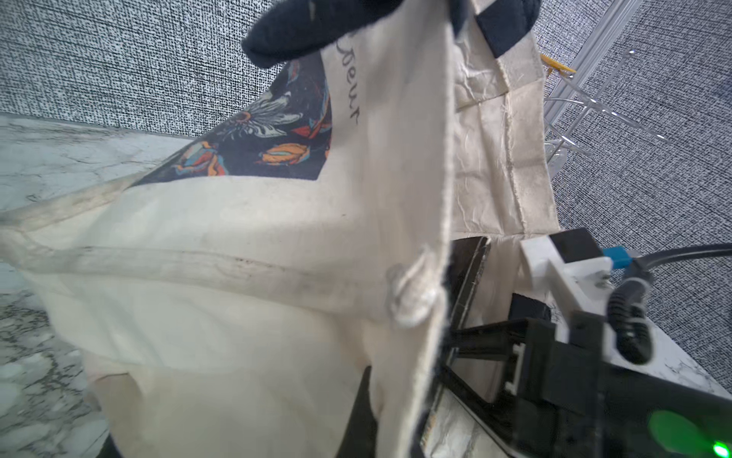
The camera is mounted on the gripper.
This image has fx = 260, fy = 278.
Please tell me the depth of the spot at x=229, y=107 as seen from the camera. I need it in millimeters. Around 424 mm.
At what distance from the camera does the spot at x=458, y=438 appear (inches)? 6.8 in from the camera.
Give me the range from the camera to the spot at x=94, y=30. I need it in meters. The camera is 0.321 m from the spot at x=94, y=30.
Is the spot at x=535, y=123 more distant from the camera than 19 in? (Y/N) N.
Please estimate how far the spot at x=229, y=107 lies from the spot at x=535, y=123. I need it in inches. It comes to 17.5 in.
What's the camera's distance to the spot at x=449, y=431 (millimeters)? It's about 174 mm away.
